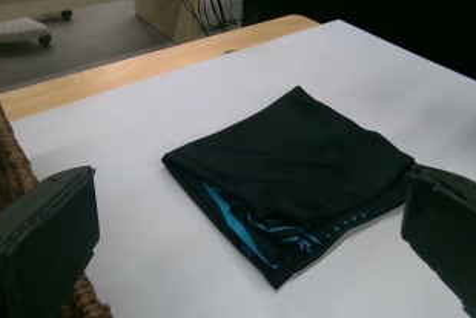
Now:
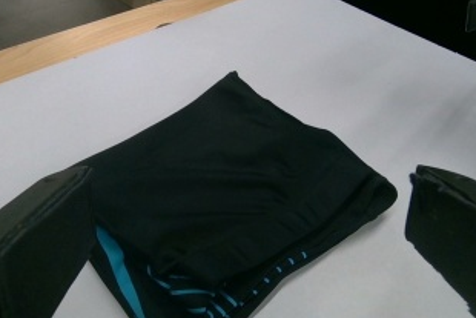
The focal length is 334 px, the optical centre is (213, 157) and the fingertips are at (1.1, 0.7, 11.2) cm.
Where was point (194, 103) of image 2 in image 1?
[269, 107]
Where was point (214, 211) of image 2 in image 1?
[294, 180]
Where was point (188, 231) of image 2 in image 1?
[277, 191]
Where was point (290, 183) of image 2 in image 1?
[349, 166]
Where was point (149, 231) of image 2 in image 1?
[250, 189]
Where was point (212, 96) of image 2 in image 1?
[283, 102]
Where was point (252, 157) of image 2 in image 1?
[319, 146]
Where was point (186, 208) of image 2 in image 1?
[273, 177]
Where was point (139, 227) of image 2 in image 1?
[243, 186]
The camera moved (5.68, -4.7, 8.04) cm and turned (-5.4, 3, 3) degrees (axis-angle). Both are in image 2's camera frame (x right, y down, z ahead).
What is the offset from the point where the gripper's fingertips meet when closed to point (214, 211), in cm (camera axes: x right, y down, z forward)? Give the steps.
Same point in image 1: (294, 180)
Lens distortion: small
With the camera's turn undone = (294, 180) rotated by (5.4, -3, -3) degrees = (276, 145)
Parallax in y = 145 - 211 = -66 px
Pixels from centre = 145 - 157 = -12 px
Depth = (focal length * move down - pixels from centre * move ahead) / parallax = (334 * (-4.7) - (-12) * 8.04) / (-66) = (-1569.8 - (-96.48)) / (-66) = -1473.32 / (-66) = 22.3 cm
Right of the camera = (x - centre x) * depth / focal length = (214 - 213) * 22.3 / 334 = 0.1 cm
Down from the camera = (y - centre y) * depth / focal length = (211 - 157) * 22.3 / 334 = 3.6 cm
From the fingertips = (right, down, depth) - fingertips = (0.1, 3.6, 22.3) - (1.1, 0.7, 11.2) = (-1.0, 2.9, 11.1) cm
If I closed now, would that point be between the fingertips? no
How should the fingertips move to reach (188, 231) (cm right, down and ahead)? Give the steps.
Same point in image 1: (277, 191)
Lens distortion: small
With the camera's turn undone = (277, 191) rotated by (5.4, -3, -3) degrees = (260, 156)
Parallax in y = 156 - 231 = -75 px
Pixels from centre = 156 - 157 = -1 px
Depth = (focal length * move down - pixels from centre * move ahead) / parallax = (334 * (-4.7) - (-1) * 8.04) / (-75) = (-1569.8 - (-8.04)) / (-75) = -1561.76 / (-75) = 20.8 cm
Right of the camera = (x - centre x) * depth / focal length = (188 - 213) * 20.8 / 334 = -1.6 cm
Down from the camera = (y - centre y) * depth / focal length = (231 - 157) * 20.8 / 334 = 4.6 cm
From the fingertips = (right, down, depth) - fingertips = (-1.6, 4.6, 20.8) - (1.1, 0.7, 11.2) = (-2.7, 3.9, 9.6) cm
If I closed now, would that point be between the fingertips? no
